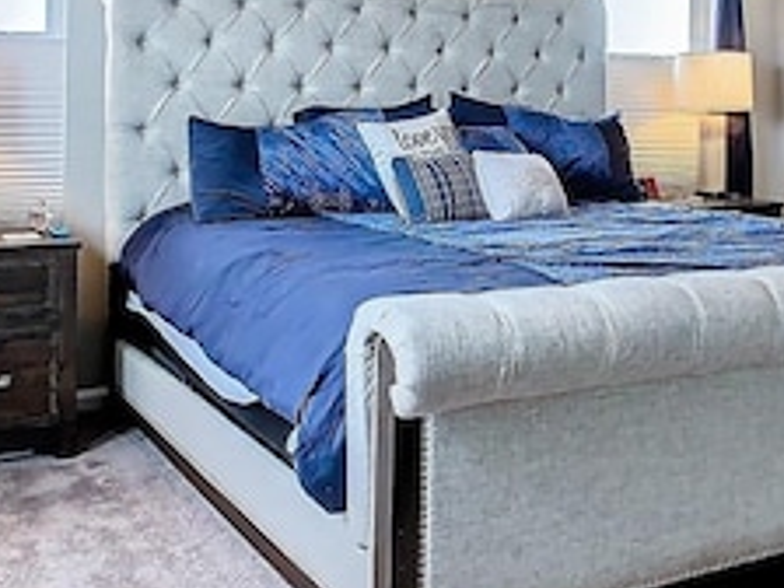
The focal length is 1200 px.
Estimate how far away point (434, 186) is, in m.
4.04
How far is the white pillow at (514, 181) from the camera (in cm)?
415.6
